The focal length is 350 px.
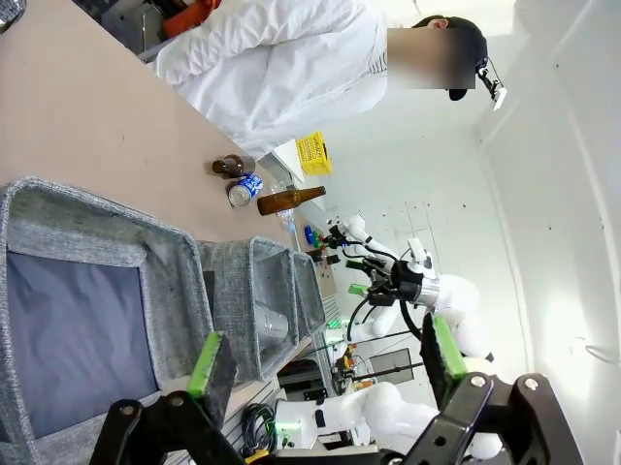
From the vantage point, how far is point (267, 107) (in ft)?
2.730

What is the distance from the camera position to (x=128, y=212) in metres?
0.307

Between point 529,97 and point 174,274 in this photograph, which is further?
point 529,97

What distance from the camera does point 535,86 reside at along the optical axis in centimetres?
209.7

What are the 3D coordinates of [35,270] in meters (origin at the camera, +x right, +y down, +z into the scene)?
(-0.243, 0.029, 0.243)

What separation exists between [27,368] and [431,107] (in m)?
3.505

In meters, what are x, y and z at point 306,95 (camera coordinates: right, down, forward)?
(-0.010, -0.363, 0.841)

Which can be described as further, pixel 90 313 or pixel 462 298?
pixel 462 298

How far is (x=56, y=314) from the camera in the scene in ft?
0.848

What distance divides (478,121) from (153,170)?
3848 millimetres

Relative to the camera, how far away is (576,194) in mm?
1995

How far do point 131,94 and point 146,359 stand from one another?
37.4 centimetres

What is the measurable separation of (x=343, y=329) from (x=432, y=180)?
2178mm

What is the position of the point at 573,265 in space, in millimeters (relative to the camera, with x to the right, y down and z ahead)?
(2081, 216, 2211)

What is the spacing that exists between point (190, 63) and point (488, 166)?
3799mm

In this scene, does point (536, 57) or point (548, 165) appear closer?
point (536, 57)

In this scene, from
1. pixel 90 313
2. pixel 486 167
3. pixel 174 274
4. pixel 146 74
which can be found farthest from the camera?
pixel 486 167

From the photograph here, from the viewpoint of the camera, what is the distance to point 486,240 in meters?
3.662

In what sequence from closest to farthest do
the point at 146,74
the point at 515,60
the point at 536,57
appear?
the point at 146,74
the point at 536,57
the point at 515,60

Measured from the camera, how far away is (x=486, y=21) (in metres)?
1.861

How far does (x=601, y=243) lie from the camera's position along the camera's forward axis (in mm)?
1795

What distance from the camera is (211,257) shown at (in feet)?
1.653

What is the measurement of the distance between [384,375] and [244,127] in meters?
2.559
